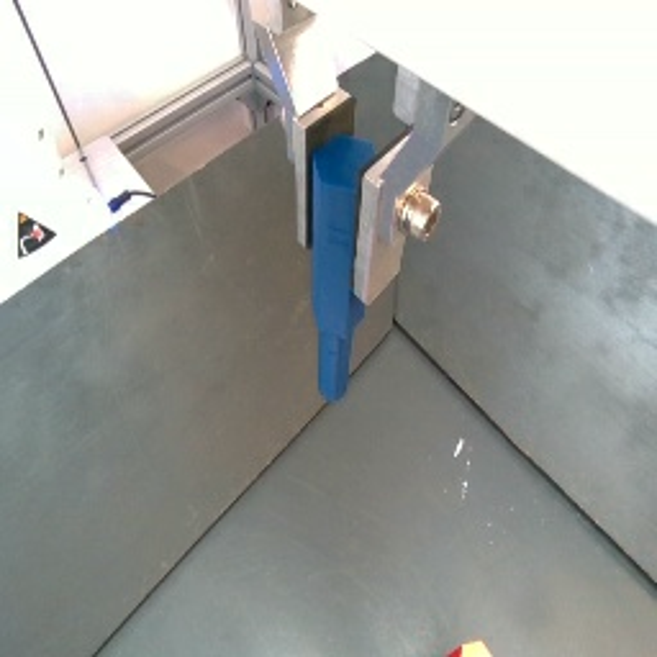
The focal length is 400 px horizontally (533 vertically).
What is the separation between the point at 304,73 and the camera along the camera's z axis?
120 millimetres

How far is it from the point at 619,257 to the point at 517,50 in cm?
34.2

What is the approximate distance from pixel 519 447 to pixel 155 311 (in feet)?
1.141

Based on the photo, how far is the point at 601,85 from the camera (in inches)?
2.25

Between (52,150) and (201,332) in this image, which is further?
(52,150)

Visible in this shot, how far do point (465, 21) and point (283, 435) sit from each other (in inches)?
13.82

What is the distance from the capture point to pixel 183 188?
34.0cm

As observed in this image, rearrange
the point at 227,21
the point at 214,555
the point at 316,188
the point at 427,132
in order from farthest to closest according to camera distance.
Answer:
1. the point at 227,21
2. the point at 214,555
3. the point at 316,188
4. the point at 427,132

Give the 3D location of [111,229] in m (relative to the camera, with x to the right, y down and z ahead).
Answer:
(-0.164, -0.060, 0.314)

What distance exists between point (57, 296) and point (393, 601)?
32.3cm

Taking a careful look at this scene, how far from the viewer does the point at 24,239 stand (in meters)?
0.381

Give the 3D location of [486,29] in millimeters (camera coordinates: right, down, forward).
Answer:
(27, -37, 64)

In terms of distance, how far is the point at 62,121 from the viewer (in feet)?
2.202

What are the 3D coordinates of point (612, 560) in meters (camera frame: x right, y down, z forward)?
(0.252, 0.149, 0.345)

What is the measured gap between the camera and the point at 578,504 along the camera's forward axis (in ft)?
1.177

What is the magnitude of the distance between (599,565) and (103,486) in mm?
417

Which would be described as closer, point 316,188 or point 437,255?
point 316,188

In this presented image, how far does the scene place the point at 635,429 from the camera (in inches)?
13.20

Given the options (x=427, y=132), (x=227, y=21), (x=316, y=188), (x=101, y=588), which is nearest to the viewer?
(x=427, y=132)

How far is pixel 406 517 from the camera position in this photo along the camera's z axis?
367 millimetres

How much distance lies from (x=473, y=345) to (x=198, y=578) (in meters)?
0.310

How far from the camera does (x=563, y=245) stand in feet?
1.159

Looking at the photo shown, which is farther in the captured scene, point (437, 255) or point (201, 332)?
point (437, 255)
